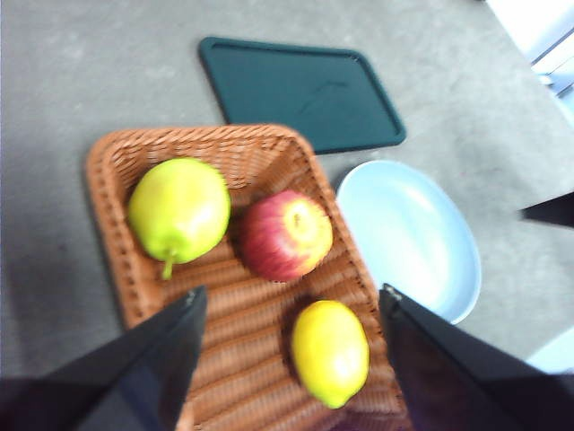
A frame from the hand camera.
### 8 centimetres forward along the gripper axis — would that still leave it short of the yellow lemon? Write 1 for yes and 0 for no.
1

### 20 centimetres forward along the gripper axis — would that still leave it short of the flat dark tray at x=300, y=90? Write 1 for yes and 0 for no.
1

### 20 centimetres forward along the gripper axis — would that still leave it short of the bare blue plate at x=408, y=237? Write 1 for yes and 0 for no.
1

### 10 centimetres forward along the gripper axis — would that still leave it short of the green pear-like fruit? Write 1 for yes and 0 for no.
1

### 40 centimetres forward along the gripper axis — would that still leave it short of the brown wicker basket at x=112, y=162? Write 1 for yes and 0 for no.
0

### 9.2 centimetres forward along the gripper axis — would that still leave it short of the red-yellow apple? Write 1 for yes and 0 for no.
1

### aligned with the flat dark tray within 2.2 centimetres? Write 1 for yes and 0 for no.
0

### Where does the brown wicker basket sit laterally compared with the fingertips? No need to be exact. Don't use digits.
Left by thirteen centimetres

